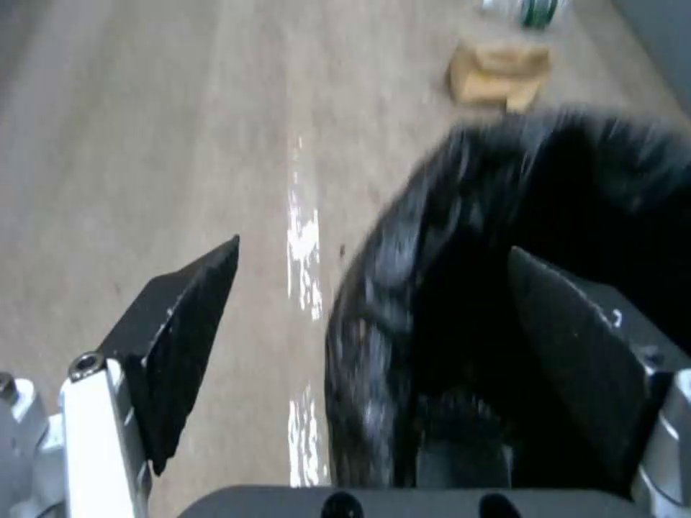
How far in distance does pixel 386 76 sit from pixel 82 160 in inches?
19.77

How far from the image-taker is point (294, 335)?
0.426 meters

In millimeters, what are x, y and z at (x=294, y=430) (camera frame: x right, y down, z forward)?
(-56, 142, 381)

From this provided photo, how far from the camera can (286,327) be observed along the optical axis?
0.429 m

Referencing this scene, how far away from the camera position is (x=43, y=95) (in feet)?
1.836

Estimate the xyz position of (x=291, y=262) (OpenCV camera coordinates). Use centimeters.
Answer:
(-7.3, 0.6, 46.7)

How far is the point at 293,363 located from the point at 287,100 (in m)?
0.352

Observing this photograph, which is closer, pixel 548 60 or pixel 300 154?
pixel 300 154

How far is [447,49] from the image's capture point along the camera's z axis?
27.70 inches

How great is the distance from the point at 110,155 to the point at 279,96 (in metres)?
0.268

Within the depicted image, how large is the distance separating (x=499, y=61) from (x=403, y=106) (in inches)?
6.89

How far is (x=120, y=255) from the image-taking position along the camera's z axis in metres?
0.452

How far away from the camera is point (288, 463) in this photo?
366 millimetres

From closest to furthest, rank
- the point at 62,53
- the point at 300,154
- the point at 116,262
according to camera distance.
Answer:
the point at 116,262 < the point at 300,154 < the point at 62,53

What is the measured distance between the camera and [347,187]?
52.9 centimetres

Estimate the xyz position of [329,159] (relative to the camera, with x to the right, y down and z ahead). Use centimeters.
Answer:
(-2.6, -11.4, 55.0)

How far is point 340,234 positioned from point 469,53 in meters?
0.335

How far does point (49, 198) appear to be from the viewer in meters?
0.478

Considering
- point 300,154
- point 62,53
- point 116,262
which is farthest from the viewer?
point 62,53

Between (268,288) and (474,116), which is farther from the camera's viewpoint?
(474,116)

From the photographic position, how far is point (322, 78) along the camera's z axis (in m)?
0.632

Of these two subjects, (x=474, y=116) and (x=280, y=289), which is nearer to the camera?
(x=280, y=289)

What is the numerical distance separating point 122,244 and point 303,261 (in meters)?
0.238
